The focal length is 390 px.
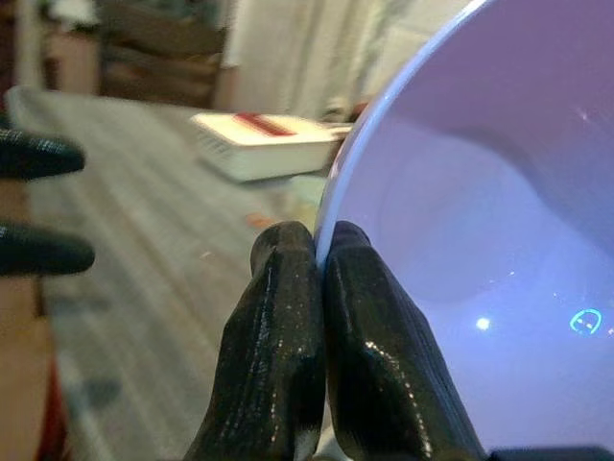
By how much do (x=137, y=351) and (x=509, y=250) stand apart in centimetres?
20.2

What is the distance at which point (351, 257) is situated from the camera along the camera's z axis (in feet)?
0.240

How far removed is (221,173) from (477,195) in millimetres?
383

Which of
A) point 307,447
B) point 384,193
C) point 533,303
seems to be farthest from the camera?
point 533,303

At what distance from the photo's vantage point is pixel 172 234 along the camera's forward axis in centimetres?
33.2

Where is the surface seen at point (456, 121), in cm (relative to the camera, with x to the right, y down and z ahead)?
(4.5, -3.1, 11.6)

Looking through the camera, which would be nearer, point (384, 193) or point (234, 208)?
point (384, 193)

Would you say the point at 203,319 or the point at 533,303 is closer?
the point at 533,303

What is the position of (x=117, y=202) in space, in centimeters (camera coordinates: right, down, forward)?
(-17.5, -2.1, 35.6)

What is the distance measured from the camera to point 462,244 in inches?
5.25

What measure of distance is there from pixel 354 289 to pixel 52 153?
175 mm

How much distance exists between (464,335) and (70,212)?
1.052 ft

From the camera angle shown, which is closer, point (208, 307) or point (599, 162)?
point (599, 162)

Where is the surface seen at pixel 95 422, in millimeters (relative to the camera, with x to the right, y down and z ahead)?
(-102, 95, 185)

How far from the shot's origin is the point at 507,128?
4.81 inches

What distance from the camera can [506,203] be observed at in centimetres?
13.3

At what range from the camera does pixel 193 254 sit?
316mm

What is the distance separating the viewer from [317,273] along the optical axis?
0.233ft

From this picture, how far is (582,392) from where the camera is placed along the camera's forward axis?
13.7 centimetres

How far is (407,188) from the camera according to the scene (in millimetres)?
120

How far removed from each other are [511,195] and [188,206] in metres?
0.312

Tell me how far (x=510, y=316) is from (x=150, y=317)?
0.677 ft

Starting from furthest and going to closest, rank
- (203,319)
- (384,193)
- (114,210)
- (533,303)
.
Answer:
(114,210) > (203,319) > (533,303) > (384,193)
